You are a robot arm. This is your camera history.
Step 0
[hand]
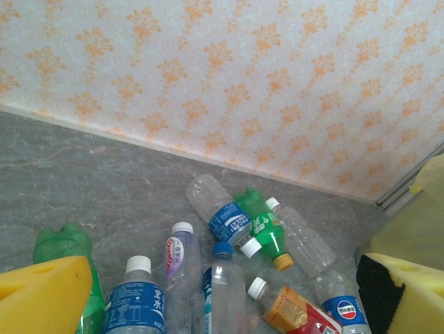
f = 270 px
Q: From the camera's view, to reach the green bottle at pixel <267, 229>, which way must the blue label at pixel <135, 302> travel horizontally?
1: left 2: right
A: 2
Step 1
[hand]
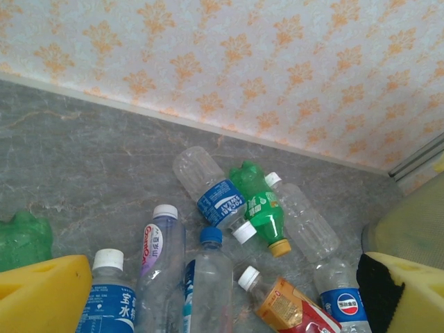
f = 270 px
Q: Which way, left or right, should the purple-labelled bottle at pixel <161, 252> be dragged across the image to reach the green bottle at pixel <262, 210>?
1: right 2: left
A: 1
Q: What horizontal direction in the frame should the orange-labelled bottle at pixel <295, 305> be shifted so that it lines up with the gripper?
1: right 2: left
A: 2
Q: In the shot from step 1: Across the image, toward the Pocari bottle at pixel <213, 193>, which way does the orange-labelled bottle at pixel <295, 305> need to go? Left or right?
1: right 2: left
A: 2
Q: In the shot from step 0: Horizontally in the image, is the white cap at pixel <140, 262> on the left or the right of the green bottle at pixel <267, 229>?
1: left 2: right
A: 1
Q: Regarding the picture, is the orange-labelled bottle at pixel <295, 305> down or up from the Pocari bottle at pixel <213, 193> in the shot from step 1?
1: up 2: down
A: 2
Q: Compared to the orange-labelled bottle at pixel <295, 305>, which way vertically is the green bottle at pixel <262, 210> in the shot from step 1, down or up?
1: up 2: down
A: 1
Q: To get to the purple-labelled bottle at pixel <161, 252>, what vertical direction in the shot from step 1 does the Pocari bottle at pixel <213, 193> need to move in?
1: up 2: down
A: 2
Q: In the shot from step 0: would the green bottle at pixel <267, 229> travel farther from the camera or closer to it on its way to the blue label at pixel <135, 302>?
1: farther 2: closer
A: 2
